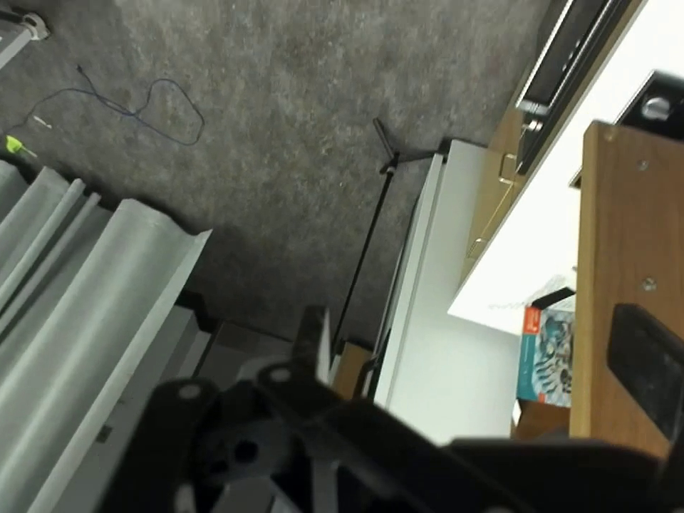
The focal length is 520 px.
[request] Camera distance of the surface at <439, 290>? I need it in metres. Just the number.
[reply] 1.93
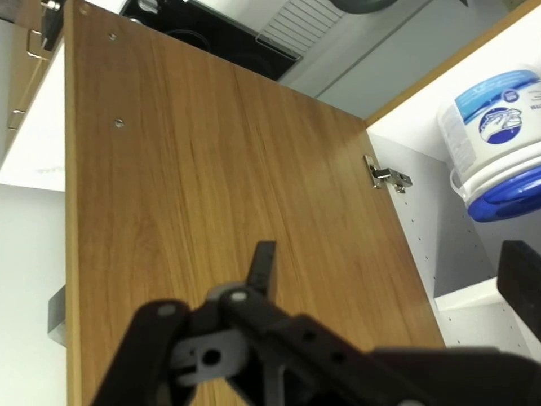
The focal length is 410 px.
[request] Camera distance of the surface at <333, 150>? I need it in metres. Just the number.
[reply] 0.58
